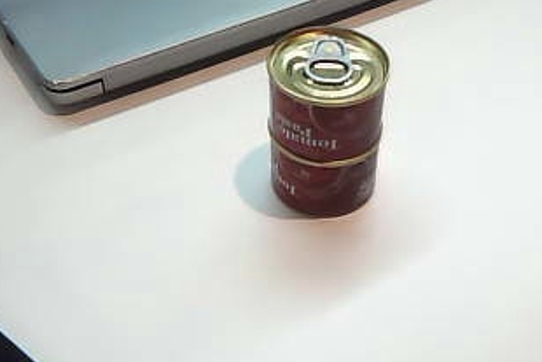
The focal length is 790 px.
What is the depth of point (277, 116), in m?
0.353
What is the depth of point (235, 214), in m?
0.380
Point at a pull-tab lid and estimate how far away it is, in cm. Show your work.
Location: (329, 67)
Edges: (268, 66), (387, 66)
Span in pixels = 387 - 268 = 119 px
Actual span: about 5.2 cm
Distance = focal length * actual span / span in pixels = 790 * 5.2 / 119 = 34.5 cm
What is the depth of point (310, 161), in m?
0.357
